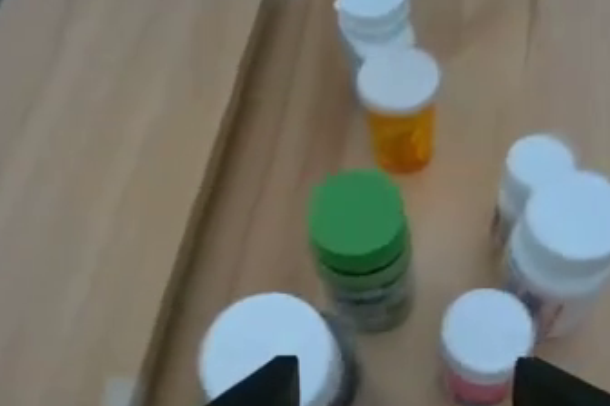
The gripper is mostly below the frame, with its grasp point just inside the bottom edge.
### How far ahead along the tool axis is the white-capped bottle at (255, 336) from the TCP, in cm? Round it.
10 centimeters

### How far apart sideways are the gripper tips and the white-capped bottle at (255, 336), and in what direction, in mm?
left by 50 millimeters

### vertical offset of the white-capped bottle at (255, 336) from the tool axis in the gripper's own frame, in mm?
down by 35 millimeters

